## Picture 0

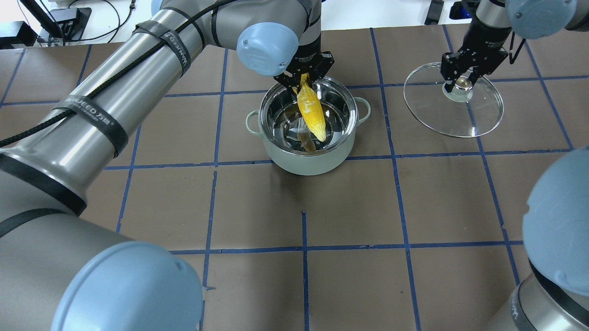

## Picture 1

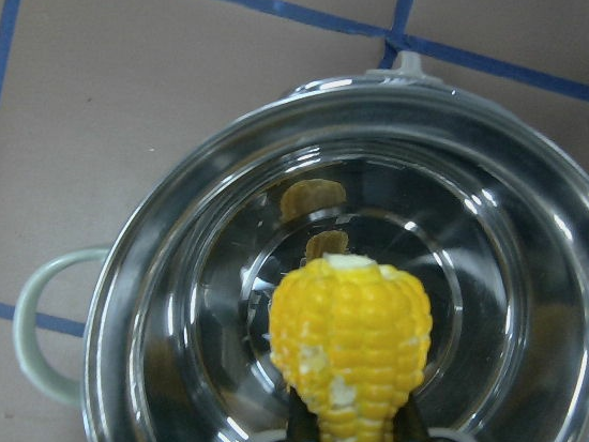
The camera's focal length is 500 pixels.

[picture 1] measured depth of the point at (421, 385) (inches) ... 12.0
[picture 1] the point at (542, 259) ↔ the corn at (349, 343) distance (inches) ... 5.9
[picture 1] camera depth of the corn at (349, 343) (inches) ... 5.1
